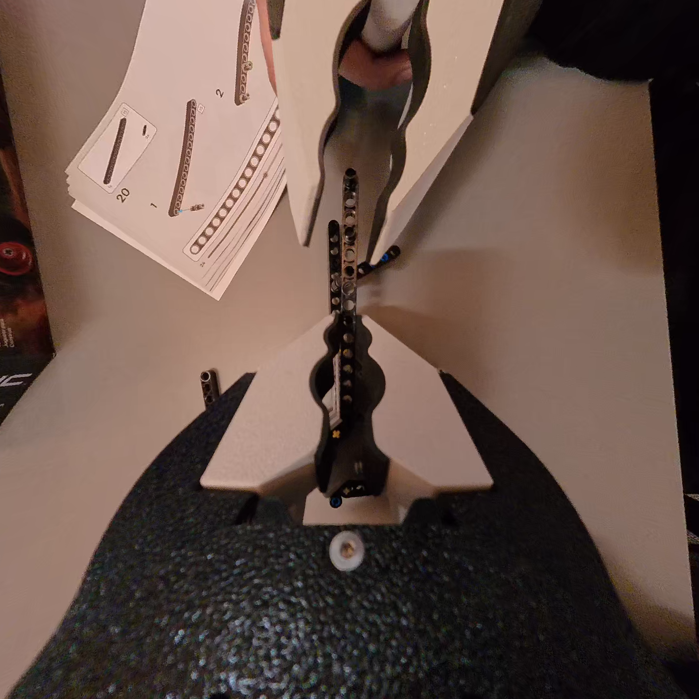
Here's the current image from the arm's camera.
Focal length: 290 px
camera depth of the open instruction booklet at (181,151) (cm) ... 21
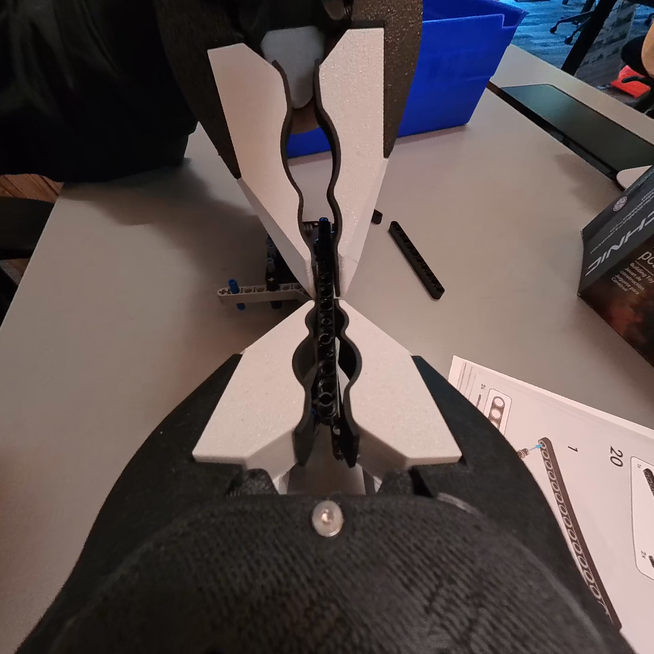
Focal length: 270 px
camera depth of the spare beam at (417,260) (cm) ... 23
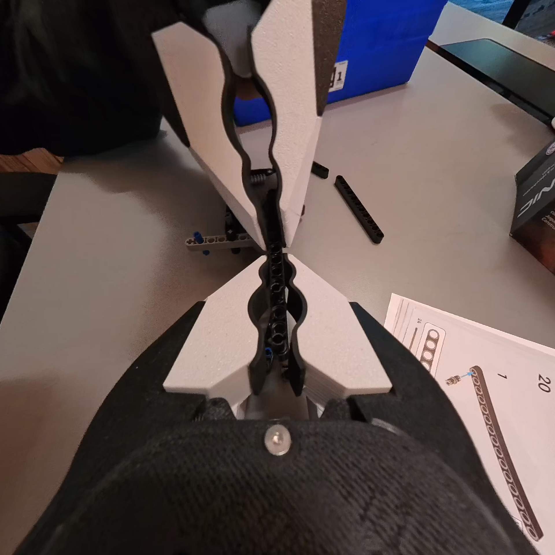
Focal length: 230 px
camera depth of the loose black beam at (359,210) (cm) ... 21
